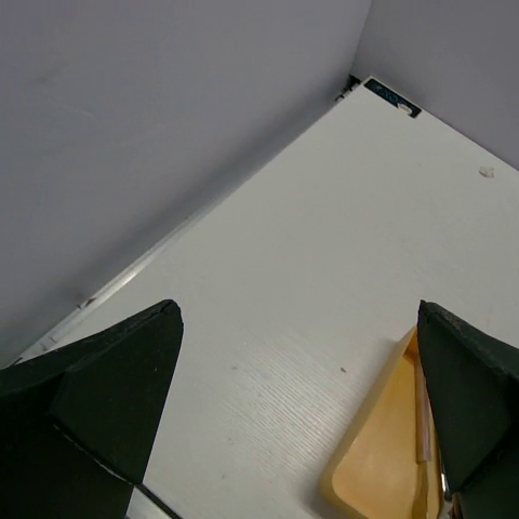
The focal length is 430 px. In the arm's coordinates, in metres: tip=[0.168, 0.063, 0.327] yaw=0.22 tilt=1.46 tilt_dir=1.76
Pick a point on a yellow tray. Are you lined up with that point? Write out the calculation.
Yellow tray: pixel (370, 475)
Spot straight below the gripper: (224, 451)
Error right in the image: about 0.148 m
Error up in the image: about -0.017 m
Image right, in the arm's axes = (cos(yaw), sin(yaw)) = (cos(0.22), sin(0.22)) = (0.976, 0.218)
Image up, in the arm's axes = (-sin(yaw), cos(yaw)) = (-0.218, 0.976)
Move = error right * image right + error up * image up = 0.148 * (0.976, 0.218) + (-0.017) * (-0.218, 0.976) = (0.148, 0.016) m
Goal = tip + move = (0.168, 0.063) + (0.148, 0.016) = (0.316, 0.079) m
Length of the move = sqrt(0.148^2 + 0.016^2) = 0.149 m
Lined up (within 0.02 m)? 0.149 >= 0.02, so no
